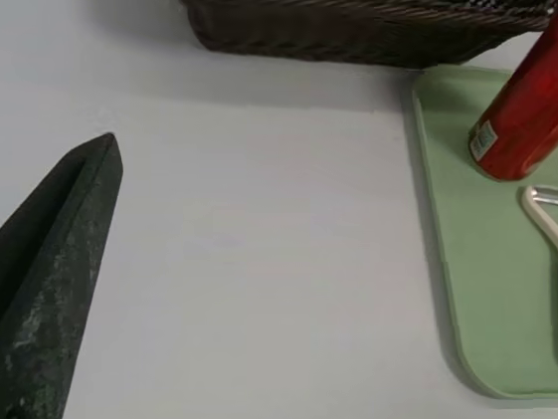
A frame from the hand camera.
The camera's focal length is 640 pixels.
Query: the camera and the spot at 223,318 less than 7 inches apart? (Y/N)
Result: N
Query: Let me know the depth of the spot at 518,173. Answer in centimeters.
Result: about 46.8 centimeters
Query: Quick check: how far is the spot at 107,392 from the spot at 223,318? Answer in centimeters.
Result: about 7.8 centimeters
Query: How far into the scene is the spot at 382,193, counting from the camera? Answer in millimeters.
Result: about 458 millimeters
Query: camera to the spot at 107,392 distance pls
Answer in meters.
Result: about 0.374 meters
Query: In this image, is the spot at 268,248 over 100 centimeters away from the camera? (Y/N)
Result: N
